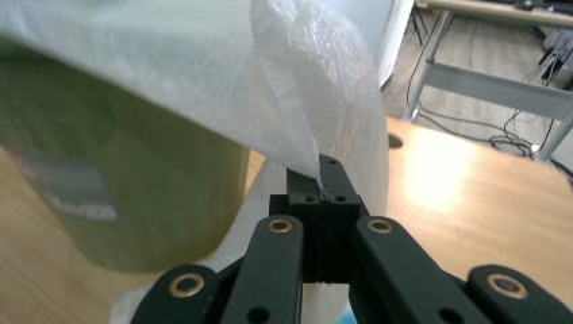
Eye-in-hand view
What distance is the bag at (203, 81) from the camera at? 0.112 m.
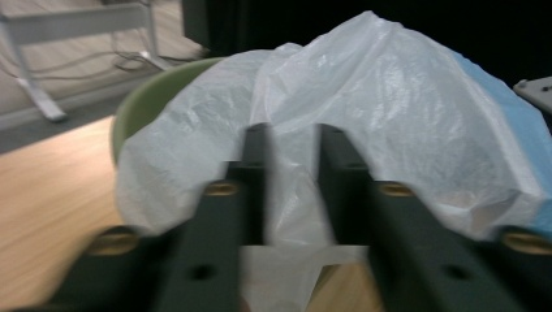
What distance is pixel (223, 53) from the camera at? 1.896 m.
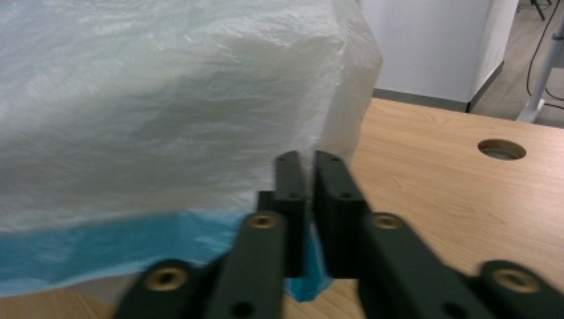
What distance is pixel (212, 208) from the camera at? 0.145 m.
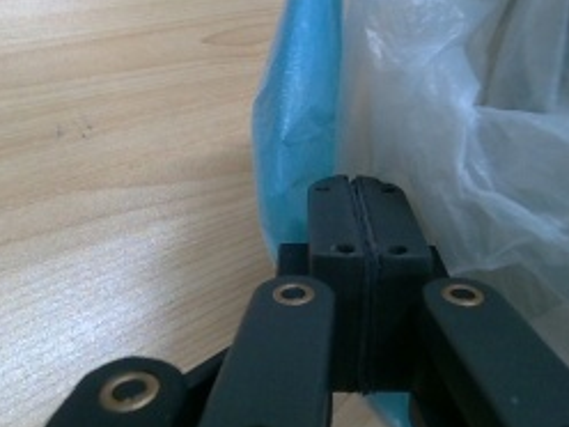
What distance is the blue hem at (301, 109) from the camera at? 0.134 m.
